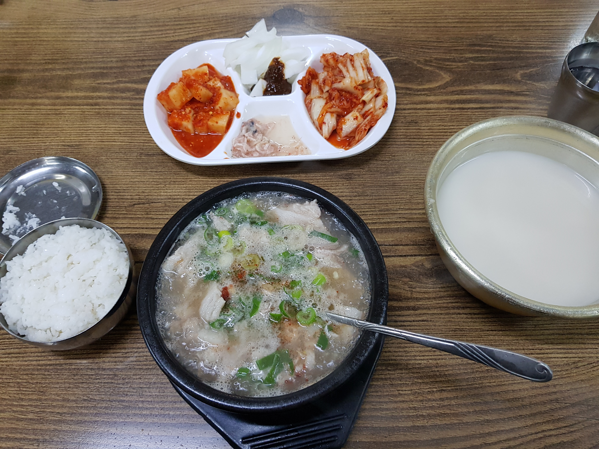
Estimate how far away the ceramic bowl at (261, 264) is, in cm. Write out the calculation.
Edge pixels: (136, 298), (387, 298)
Real size ≈ 18.6 cm
Size in pixels = 387 - 136 = 251 px
Focal length ≈ 450 px
Depth = focal length · real size / size in pixels = 450 · 18.6 / 251 = 33.3 cm
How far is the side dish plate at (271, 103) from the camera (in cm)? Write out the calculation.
Edge pixels: (143, 106), (395, 92)
Real size ≈ 26.2 cm
Size in pixels = √((395 - 143)² + (106 - 92)²) = 252 px
Depth = focal length · real size / size in pixels = 450 · 26.2 / 252 = 46.8 cm
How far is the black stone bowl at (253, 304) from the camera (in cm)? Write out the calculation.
Edge pixels: (136, 293), (387, 293)
Real size ≈ 18.6 cm
Size in pixels = 387 - 136 = 251 px
Depth = focal length · real size / size in pixels = 450 · 18.6 / 251 = 33.3 cm
